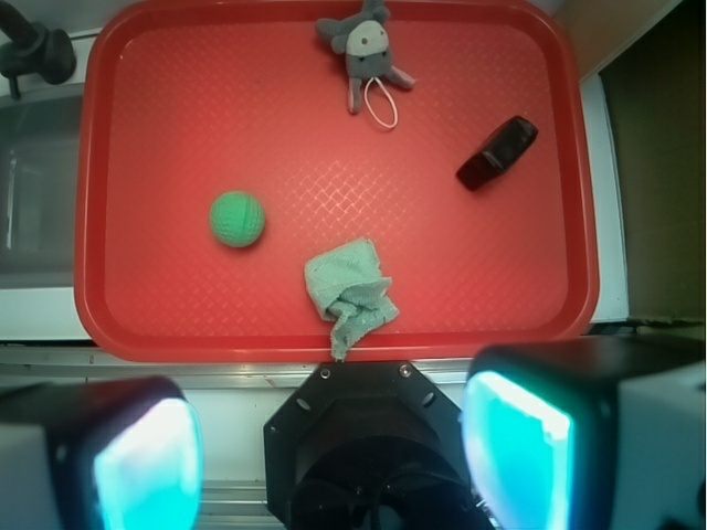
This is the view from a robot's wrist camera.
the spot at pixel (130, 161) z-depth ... 29 cm.
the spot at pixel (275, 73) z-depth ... 30 cm.
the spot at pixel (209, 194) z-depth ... 29 cm.
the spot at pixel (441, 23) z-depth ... 30 cm.
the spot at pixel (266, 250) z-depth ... 29 cm.
